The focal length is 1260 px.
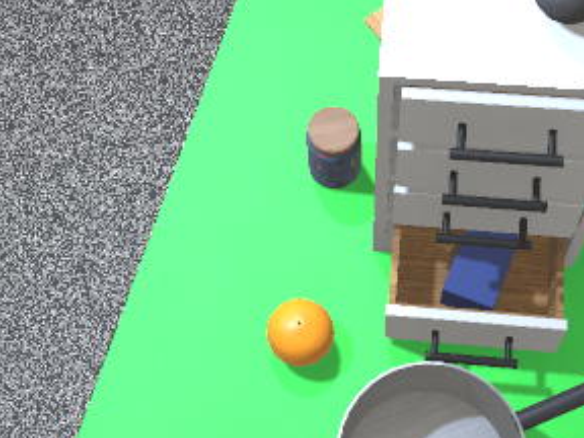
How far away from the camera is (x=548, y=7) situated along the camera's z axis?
108.3 cm

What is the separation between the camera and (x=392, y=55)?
111.7 cm

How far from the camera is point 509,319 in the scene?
4.559ft

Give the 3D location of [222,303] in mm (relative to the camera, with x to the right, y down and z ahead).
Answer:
(-84, 101, 1527)

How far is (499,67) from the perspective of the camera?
1108 millimetres

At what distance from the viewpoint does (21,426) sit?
7.808ft

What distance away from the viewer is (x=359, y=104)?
161.3 cm

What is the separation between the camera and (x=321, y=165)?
1507mm

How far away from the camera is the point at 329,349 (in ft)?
4.813

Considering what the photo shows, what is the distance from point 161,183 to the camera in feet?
8.345
